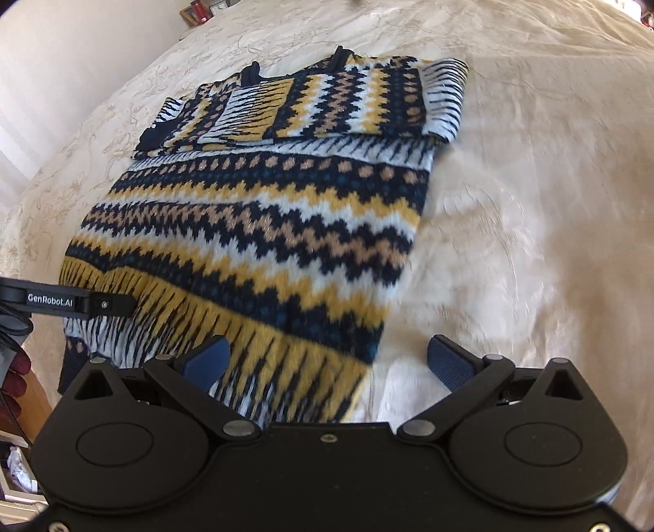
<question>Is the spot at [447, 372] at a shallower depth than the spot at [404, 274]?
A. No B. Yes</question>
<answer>B</answer>
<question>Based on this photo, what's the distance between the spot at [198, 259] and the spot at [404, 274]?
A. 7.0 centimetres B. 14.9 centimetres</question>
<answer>B</answer>
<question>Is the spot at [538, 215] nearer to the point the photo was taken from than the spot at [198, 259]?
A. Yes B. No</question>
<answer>A</answer>
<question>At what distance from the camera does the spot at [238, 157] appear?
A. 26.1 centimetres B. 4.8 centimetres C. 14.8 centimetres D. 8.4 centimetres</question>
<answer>A</answer>
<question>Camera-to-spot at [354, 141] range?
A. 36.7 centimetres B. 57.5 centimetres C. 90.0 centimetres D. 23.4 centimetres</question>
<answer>D</answer>
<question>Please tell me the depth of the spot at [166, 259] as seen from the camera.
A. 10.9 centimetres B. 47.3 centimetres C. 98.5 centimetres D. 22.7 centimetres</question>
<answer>D</answer>
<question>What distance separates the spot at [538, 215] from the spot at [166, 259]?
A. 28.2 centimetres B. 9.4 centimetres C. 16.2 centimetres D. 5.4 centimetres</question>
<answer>A</answer>
